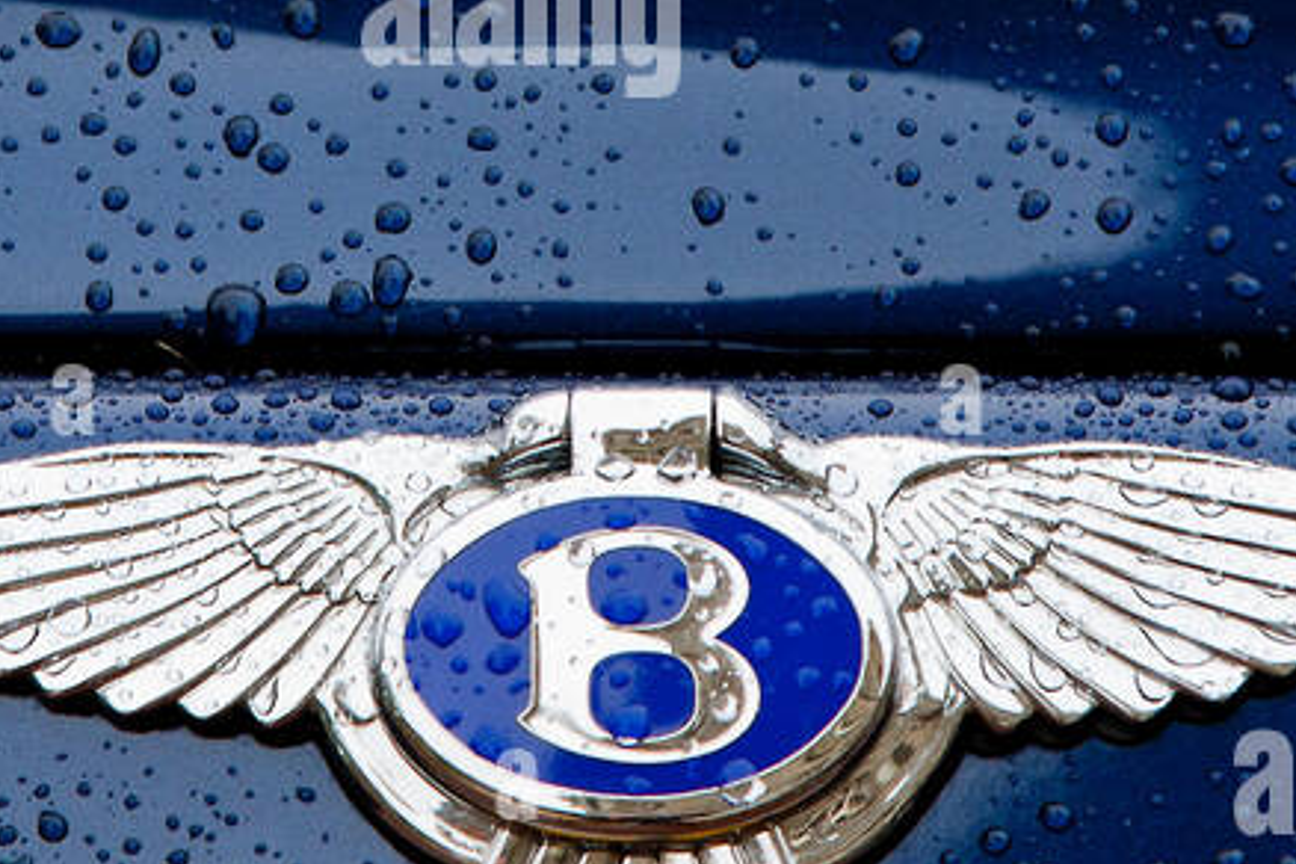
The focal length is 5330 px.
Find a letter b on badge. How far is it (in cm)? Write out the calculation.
Location: (637, 646)
Opposite edges: (596, 534), (679, 756)
Apparent size = √((679 − 596)² + (756 − 534)²) = 237 px
True size ≈ 2.8 cm
Distance from the camera = focal length × true size ÷ apparent size = 5330 × 2.8 ÷ 237 = 63.0 cm
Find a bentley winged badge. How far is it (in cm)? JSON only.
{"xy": [640, 622], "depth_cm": 62.3}
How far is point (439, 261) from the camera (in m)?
0.662
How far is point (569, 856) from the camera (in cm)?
61.9
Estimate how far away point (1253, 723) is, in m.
0.631
